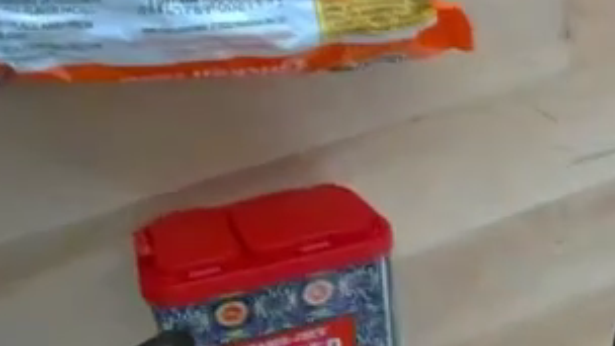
Prompt: How far away from the viewer does the spot at pixel <247, 231> sit?
A: 0.172 m
B: 0.304 m
C: 0.948 m
D: 0.537 m
Response: A

Prompt: What distance is the spot at pixel <504, 264> from the camera at?
A: 0.132 m
B: 0.238 m
C: 0.428 m
Response: B

Prompt: Compute the depth of the spot at pixel <537, 59> in camera coordinates.
A: 0.220 m
B: 0.123 m
Response: A

